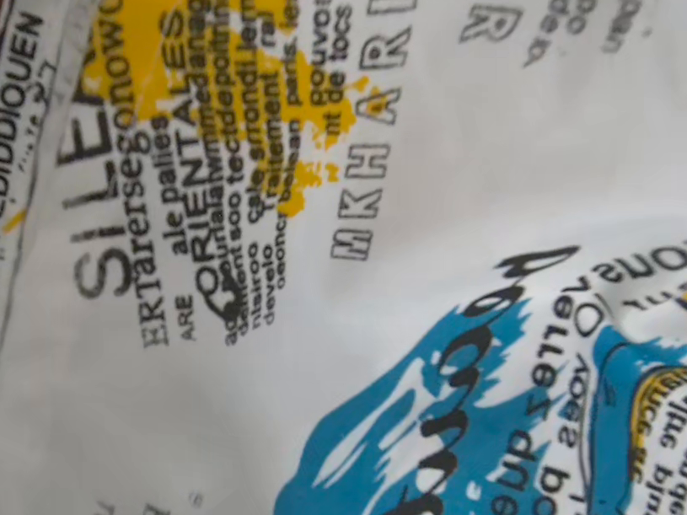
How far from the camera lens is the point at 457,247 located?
122 millimetres

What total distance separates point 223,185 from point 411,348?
0.166ft

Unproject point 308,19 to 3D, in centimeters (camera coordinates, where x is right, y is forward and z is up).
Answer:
(-0.7, 10.5, 3.9)

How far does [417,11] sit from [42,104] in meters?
0.070

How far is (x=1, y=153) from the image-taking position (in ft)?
0.329

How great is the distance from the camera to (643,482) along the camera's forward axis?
146 mm

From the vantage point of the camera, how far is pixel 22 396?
0.104 meters

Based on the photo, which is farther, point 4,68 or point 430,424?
point 430,424

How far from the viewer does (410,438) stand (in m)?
0.125

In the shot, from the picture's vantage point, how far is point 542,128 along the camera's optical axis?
4.65 inches

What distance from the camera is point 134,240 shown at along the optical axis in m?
0.106

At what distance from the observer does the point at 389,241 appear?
0.118 metres

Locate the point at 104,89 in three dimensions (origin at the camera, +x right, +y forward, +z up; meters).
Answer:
(-0.045, 0.104, 0.029)

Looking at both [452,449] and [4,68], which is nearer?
[4,68]

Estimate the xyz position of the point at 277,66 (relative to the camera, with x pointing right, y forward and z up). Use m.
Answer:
(-0.013, 0.106, 0.032)

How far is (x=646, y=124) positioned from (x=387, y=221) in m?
0.051

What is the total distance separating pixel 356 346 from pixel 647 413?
0.236 feet

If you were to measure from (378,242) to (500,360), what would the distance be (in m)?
0.038

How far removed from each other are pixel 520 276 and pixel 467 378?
23 mm

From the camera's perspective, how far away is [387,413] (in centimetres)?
12.3

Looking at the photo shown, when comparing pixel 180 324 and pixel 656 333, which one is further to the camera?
pixel 656 333
